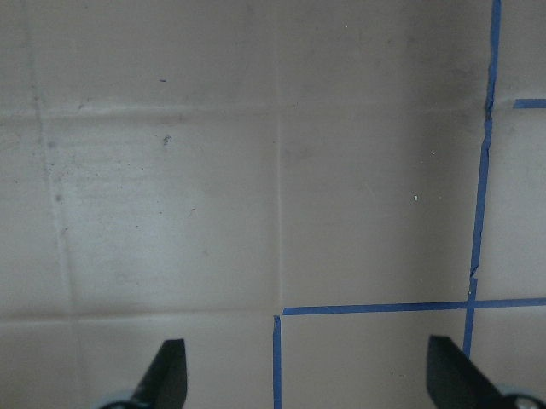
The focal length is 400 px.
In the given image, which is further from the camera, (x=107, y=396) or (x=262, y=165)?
(x=107, y=396)

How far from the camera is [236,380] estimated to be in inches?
18.79

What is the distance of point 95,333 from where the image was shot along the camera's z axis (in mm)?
458

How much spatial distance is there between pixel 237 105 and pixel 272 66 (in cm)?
5.3

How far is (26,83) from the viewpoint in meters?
0.398

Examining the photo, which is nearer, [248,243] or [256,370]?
[248,243]

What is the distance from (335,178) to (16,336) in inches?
16.02

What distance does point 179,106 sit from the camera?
1.337ft

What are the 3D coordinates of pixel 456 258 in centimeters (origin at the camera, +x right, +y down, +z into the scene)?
(20.8, 6.0, 45.1)

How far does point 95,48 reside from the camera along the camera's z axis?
15.47 inches

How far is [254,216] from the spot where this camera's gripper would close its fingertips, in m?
0.280

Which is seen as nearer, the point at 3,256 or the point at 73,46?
the point at 73,46

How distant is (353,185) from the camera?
1.411ft

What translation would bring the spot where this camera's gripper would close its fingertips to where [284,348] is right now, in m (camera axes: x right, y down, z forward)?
(0.000, 0.112, 0.309)

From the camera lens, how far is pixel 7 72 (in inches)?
15.54

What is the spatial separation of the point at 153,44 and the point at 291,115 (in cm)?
15.4

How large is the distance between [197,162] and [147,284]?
0.495ft

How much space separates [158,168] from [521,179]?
395mm

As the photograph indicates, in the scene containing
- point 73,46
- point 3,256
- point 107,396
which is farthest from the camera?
point 107,396

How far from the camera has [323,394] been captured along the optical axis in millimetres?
485

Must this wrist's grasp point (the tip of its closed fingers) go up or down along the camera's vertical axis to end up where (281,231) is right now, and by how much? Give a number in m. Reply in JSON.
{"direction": "up", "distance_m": 0.029}

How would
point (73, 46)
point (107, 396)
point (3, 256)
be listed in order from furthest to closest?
point (107, 396) > point (3, 256) > point (73, 46)

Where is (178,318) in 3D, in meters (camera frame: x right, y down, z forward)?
(-0.110, 0.130, 0.457)

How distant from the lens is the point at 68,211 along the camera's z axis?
42.7cm

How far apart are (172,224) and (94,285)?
0.379 ft

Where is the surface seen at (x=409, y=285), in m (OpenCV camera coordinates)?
(0.156, 0.092, 0.457)

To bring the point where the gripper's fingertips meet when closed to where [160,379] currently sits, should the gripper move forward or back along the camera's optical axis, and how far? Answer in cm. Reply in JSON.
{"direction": "back", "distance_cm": 4.3}
